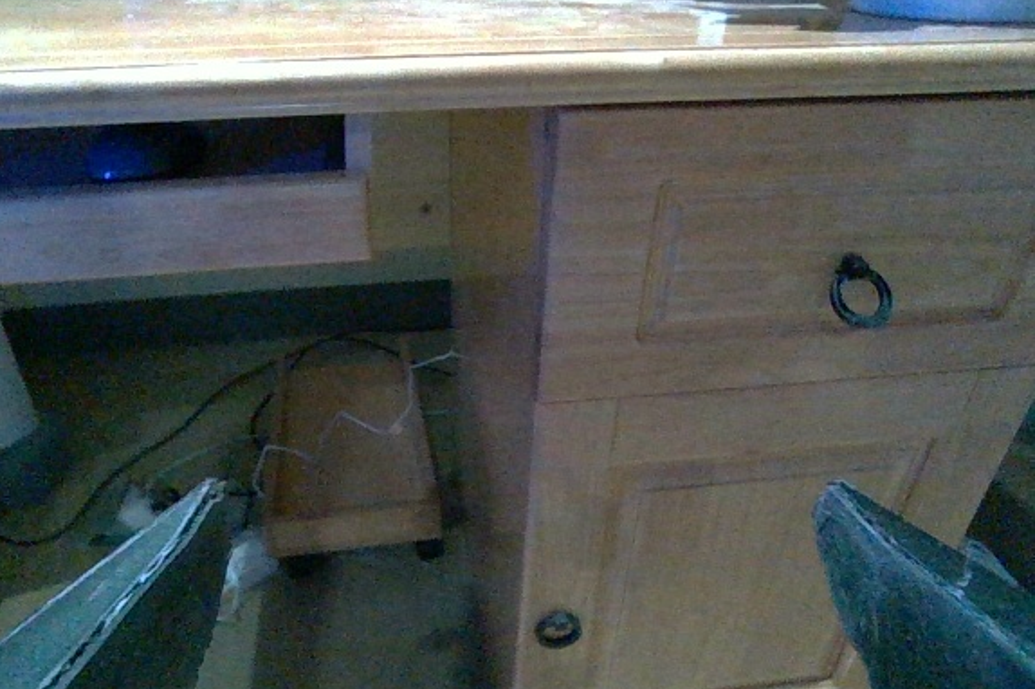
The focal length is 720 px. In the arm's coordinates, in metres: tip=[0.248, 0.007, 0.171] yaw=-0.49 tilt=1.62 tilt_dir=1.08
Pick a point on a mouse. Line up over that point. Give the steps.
Mouse: pixel (146, 150)
Where the gripper would land: (514, 508)
Offset right in the picture ~ -0.174 m
Offset up in the picture ~ 0.301 m
Picture right, in the arm's axes = (cos(yaw), sin(yaw)) = (cos(-0.49), sin(-0.49)) = (0.882, -0.471)
Picture up, in the arm's axes = (-sin(yaw), cos(yaw)) = (0.471, 0.882)
Move = offset right * picture right + offset up * picture up = -0.174 * (0.882, -0.471) + 0.301 * (0.471, 0.882) = (-0.012, 0.347) m
Target = tip + move = (0.248, 0.007) + (-0.012, 0.347) = (0.236, 0.354) m
Length of the move = sqrt((-0.012)**2 + 0.347**2) = 0.347 m
Lined up before moving (within 0.02 m)? 0.347 >= 0.02, so no
